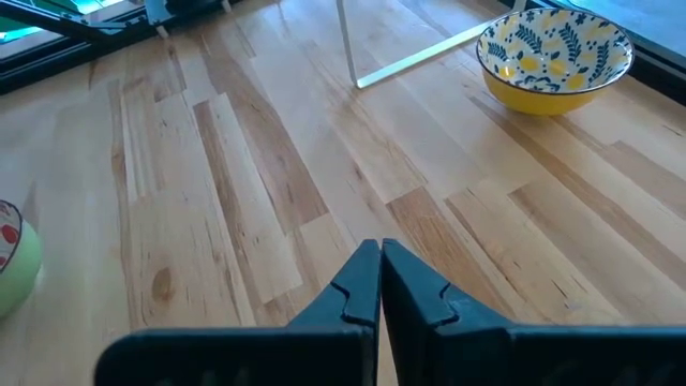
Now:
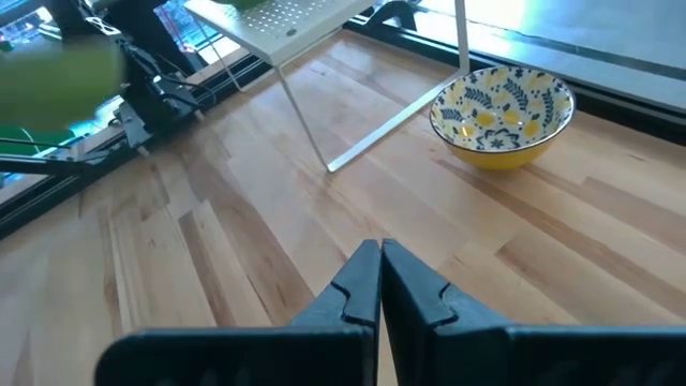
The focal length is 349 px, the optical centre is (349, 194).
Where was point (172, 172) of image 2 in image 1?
[190, 58]
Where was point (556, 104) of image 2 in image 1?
[611, 59]
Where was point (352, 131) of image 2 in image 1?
[386, 51]
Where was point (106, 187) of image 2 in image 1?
[120, 61]
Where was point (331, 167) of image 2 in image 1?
[360, 83]
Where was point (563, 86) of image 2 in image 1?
[625, 39]
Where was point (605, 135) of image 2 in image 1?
[646, 103]
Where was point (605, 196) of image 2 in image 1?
[629, 161]
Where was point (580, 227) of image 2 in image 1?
[597, 184]
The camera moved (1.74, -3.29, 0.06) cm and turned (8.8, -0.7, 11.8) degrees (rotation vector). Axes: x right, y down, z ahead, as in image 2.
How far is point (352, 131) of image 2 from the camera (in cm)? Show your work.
Match in image 1: (386, 51)
Lens distortion: small
Corrected for the turn = (386, 51) rotated by (-8.8, 0.7, -11.8) degrees = (365, 105)
Disparity in y = 105 - 131 = -26 px
Pixels from centre = 105 - 194 = -89 px
Depth = (focal length * move down - pixels from centre * move ahead) / disparity = (349 * (-3.29) - (-89) * 0.06) / (-26) = (-1148.21 - (-5.34)) / (-26) = -1142.87 / (-26) = 44.0 cm
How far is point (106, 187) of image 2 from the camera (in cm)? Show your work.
Match in image 1: (120, 61)
Lens distortion: small
Corrected for the turn = (120, 61) rotated by (-8.8, 0.7, -11.8) degrees = (118, 166)
Disparity in y = 166 - 187 = -21 px
Pixels from centre = 166 - 194 = -28 px
Depth = (focal length * move down - pixels from centre * move ahead) / disparity = (349 * (-3.29) - (-28) * 0.06) / (-21) = (-1148.21 - (-1.68)) / (-21) = -1146.53 / (-21) = 54.6 cm
